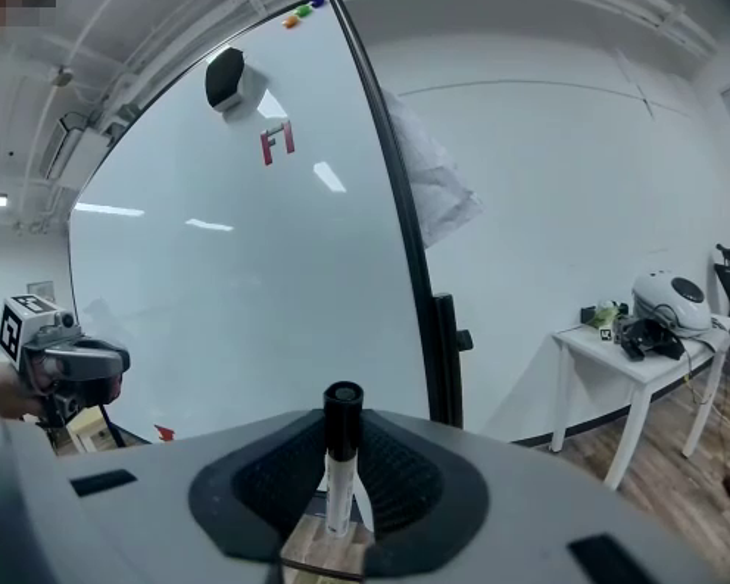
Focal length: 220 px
**In this picture, how far from the camera is the black cap at <339, 452>?
(1) 41.3cm
(2) 86.8cm
(3) 19.7cm
(4) 9.4cm**
(4) 9.4cm

**what depth is the spot at <409, 139> at
(1) 25.7cm
(2) 7.7cm
(3) 14.0cm
(4) 46.9cm**
(1) 25.7cm

**How far into the scene is the spot at <468, 258>, counting from the camera?
(1) 29.7cm
(2) 9.0cm
(3) 16.4cm
(4) 53.8cm**
(1) 29.7cm

**How far is the spot at <514, 268> from where the picture was taken?
(1) 47.9cm
(2) 33.5cm
(3) 68.5cm
(4) 97.9cm**
(2) 33.5cm

